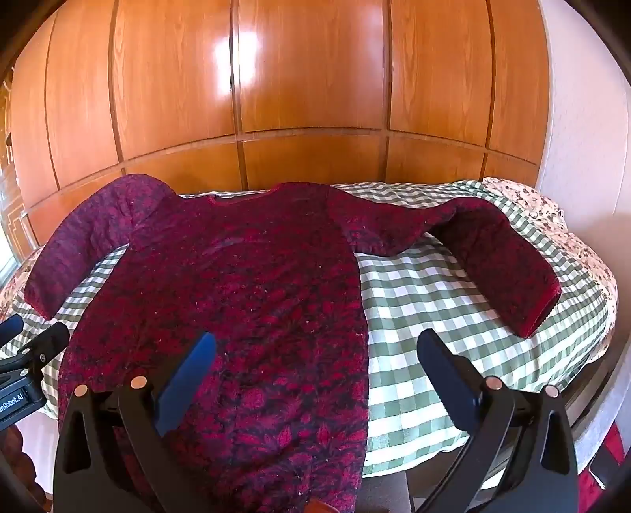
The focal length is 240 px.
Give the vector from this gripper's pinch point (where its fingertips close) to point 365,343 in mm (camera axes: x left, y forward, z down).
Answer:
(-38, 55, 24)

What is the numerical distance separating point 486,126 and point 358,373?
779mm

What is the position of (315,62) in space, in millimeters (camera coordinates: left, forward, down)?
(2, 425, -476)

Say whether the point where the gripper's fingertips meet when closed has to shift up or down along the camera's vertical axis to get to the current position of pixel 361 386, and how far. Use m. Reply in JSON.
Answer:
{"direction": "down", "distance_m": 0.049}

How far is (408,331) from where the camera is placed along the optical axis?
0.663ft

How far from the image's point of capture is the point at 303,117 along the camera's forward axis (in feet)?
1.677

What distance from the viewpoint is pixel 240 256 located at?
11.08 inches

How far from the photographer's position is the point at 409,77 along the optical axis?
44.8cm

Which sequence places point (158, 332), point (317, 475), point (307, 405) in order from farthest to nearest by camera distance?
point (158, 332), point (307, 405), point (317, 475)

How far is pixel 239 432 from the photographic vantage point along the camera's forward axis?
0.135 m

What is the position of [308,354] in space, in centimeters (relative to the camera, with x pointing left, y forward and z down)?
(0.6, 18.0, 6.8)

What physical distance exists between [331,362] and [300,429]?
0.183ft

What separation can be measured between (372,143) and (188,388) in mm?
640

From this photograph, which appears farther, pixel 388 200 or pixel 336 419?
pixel 388 200

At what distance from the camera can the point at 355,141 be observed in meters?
0.559

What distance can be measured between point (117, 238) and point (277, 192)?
1.100ft

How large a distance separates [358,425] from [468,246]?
247mm

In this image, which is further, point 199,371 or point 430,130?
point 430,130

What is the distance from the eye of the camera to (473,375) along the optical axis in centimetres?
6.6

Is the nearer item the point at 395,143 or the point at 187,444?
the point at 187,444

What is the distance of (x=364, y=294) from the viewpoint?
9.53 inches

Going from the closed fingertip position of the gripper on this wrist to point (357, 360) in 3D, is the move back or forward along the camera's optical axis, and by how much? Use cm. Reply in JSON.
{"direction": "forward", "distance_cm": 4.2}

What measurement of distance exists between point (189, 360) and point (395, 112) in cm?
65.7

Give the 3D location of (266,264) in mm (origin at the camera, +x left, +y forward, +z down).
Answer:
(55, 266, -2)

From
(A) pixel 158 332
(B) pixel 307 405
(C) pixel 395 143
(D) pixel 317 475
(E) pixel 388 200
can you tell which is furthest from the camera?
(C) pixel 395 143

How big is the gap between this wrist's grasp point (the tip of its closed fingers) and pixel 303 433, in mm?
76

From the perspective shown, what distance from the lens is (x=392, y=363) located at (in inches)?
7.01
